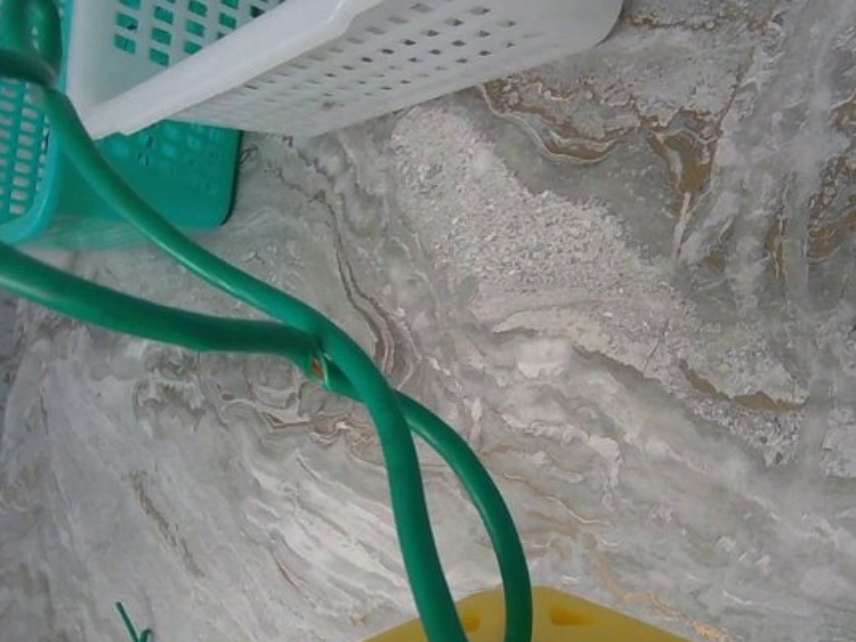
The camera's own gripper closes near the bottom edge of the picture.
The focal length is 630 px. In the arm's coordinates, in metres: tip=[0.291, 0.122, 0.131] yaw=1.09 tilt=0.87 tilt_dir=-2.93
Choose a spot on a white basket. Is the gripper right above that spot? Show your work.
White basket: pixel (305, 48)
Where the gripper would land: (752, 557)
Gap right in the picture ≈ -0.076 m
Gap up in the picture ≈ 0.143 m
Picture right, in the arm's axes = (cos(yaw), sin(yaw)) = (cos(1.09), sin(1.09)) = (0.462, 0.887)
Picture up, in the arm's axes = (-sin(yaw), cos(yaw)) = (-0.887, 0.462)
Move = gap right × picture right + gap up × picture up = -0.076 × (0.462, 0.887) + 0.143 × (-0.887, 0.462) = (-0.162, -0.001) m
New position = tip + move = (0.291, 0.122) + (-0.162, -0.001) = (0.129, 0.121) m
Length of the move = √((-0.162)² + (-0.001)²) = 0.162 m
Lined up (within 0.02 m)? 0.162 ≥ 0.02, so no
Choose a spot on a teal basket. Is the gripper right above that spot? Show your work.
Teal basket: pixel (178, 163)
Where the gripper would land: (752, 557)
Gap right in the picture ≈ -0.279 m
Gap up in the picture ≈ 0.209 m
Picture right, in the arm's axes = (cos(yaw), sin(yaw)) = (cos(1.09), sin(1.09)) = (0.462, 0.887)
Picture up, in the arm's axes = (-sin(yaw), cos(yaw)) = (-0.887, 0.462)
Move = gap right × picture right + gap up × picture up = -0.279 × (0.462, 0.887) + 0.209 × (-0.887, 0.462) = (-0.314, -0.151) m
New position = tip + move = (0.291, 0.122) + (-0.314, -0.151) = (-0.023, -0.029) m
Length of the move = √((-0.314)² + (-0.151)²) = 0.348 m
Lined up (within 0.02 m)? 0.348 ≥ 0.02, so no
